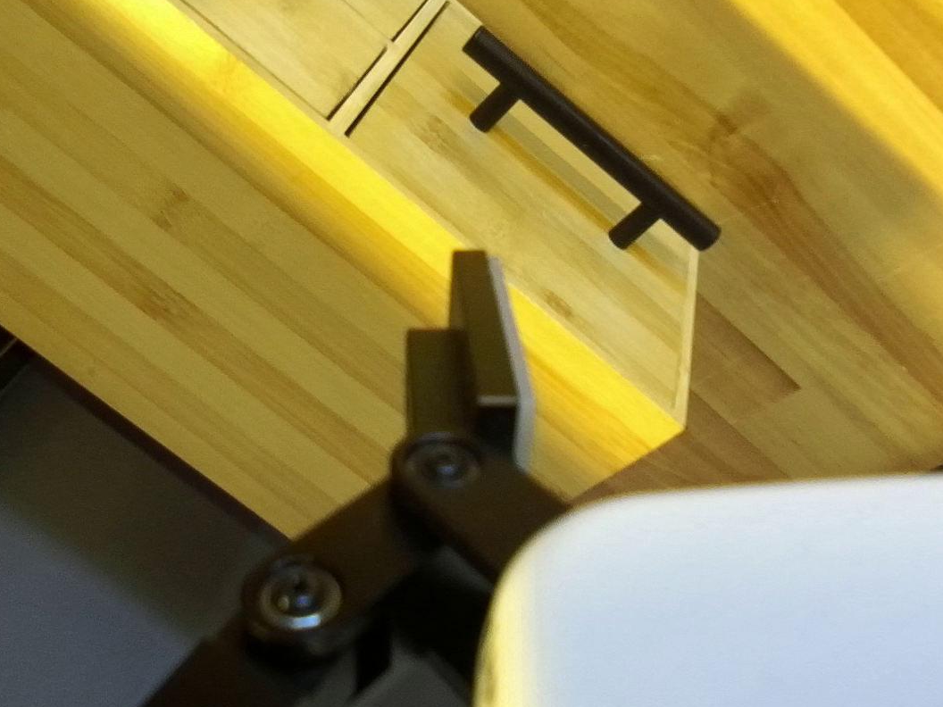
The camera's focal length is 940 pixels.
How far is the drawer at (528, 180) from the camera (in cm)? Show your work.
Actual span ~ 15.6 cm
Edges: (397, 70), (692, 317)
Span in the image = sqrt((692 - 397)**2 + (317 - 70)**2) = 385 px
Distance = focal length * actual span / span in the image = 940 * 15.6 / 385 = 38.1 cm
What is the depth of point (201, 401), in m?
0.41
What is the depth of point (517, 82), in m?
0.36
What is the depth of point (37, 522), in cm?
55.6
